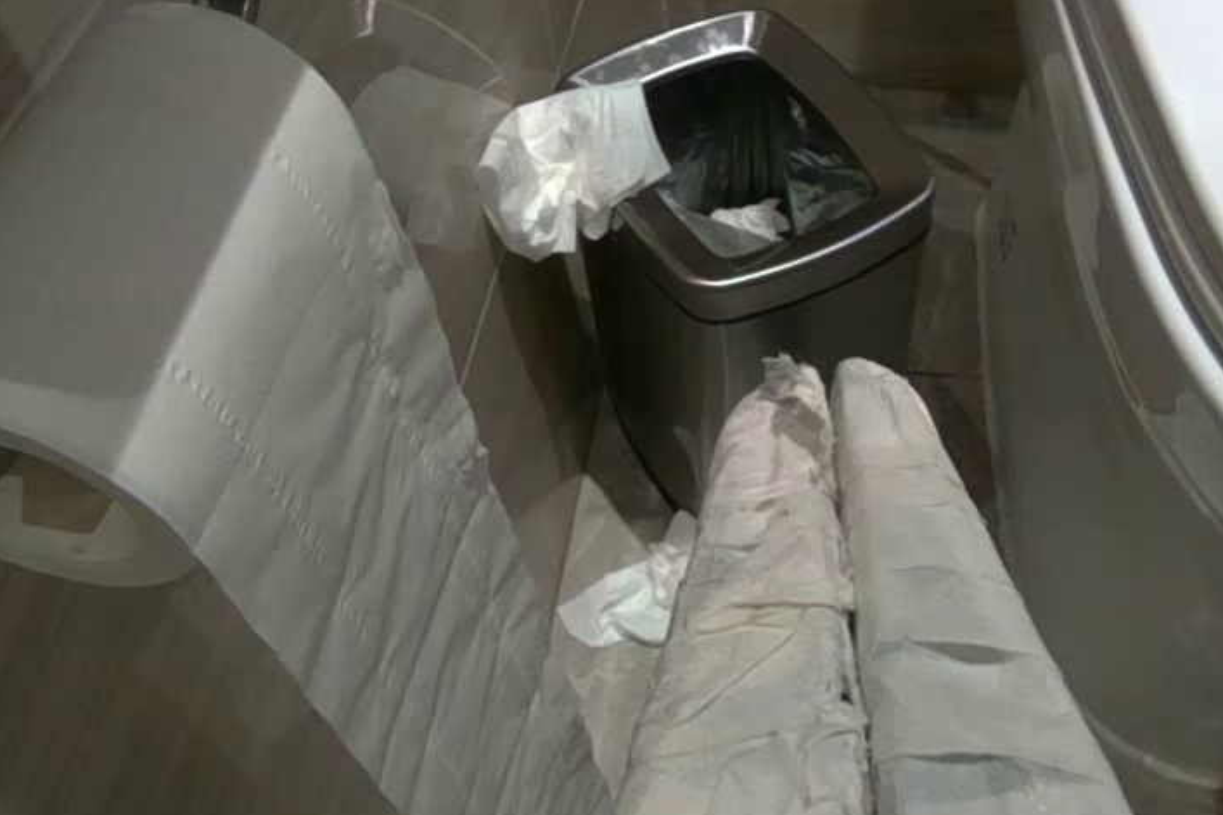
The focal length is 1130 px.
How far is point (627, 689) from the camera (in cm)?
87.7
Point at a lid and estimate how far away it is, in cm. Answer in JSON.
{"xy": [772, 127], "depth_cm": 79.0}
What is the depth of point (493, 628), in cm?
36.5
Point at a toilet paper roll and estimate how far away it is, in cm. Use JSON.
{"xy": [156, 312], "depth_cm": 19.3}
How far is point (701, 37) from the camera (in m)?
0.752
